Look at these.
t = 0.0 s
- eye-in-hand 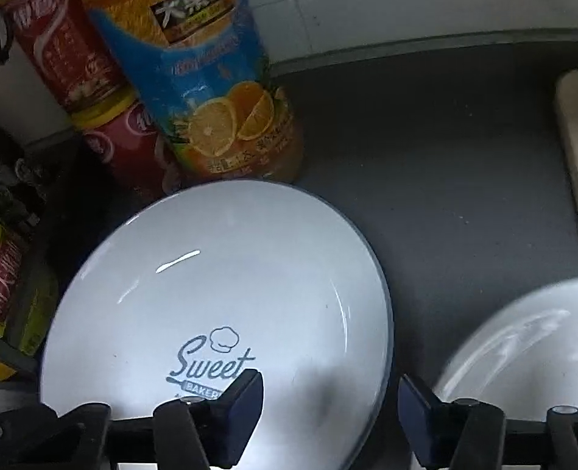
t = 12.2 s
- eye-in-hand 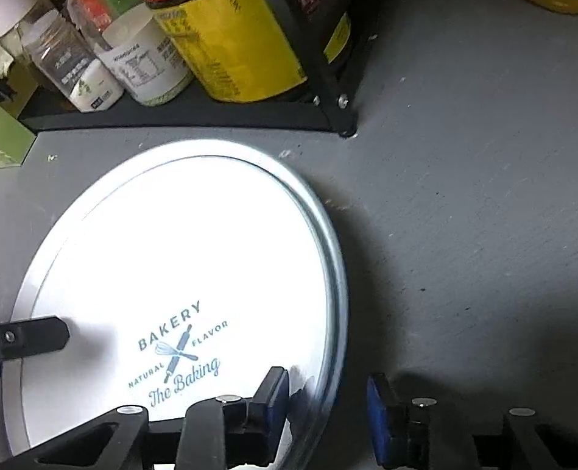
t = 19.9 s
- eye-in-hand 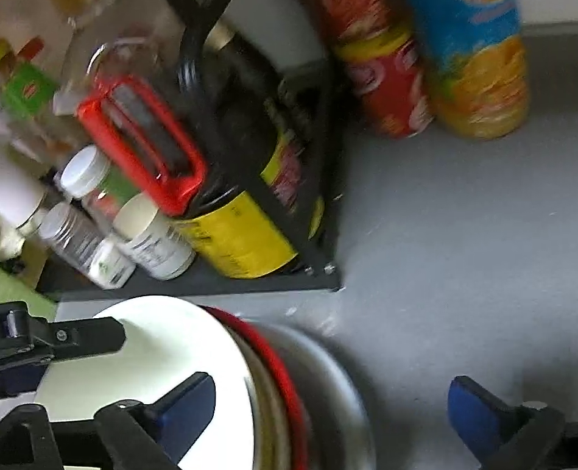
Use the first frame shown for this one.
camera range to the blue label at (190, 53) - 8.2 inches
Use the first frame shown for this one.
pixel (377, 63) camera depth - 11.6 inches
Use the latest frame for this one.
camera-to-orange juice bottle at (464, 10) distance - 9.7 inches
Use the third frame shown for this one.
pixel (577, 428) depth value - 2.8 inches
